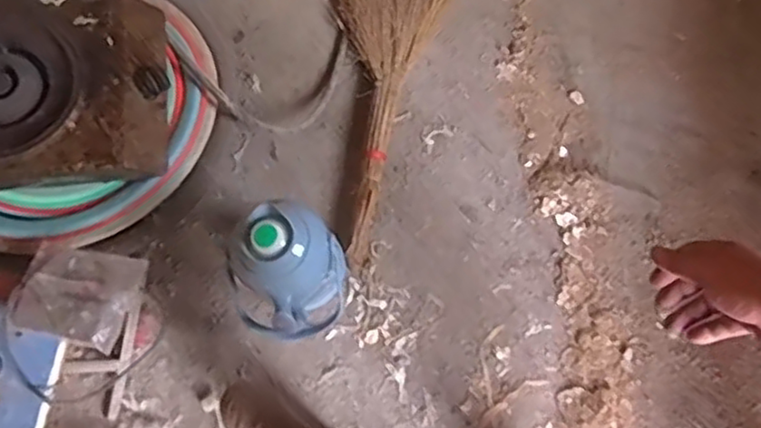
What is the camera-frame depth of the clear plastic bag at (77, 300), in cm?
98.3
